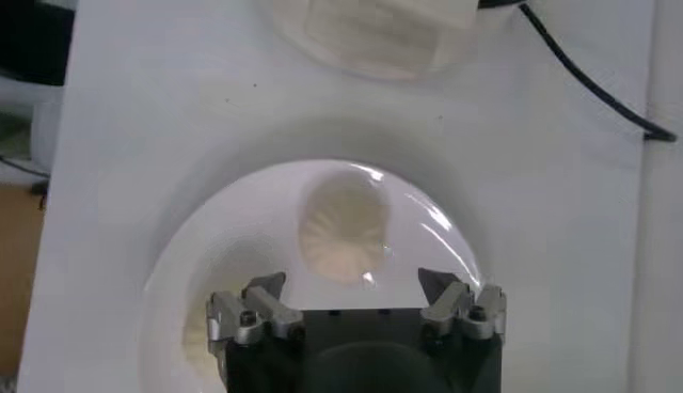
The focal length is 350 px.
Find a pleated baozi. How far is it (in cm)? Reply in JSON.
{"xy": [344, 226], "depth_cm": 29.3}
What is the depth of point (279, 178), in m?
0.31
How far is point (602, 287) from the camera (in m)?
0.39
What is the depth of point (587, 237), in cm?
38.6
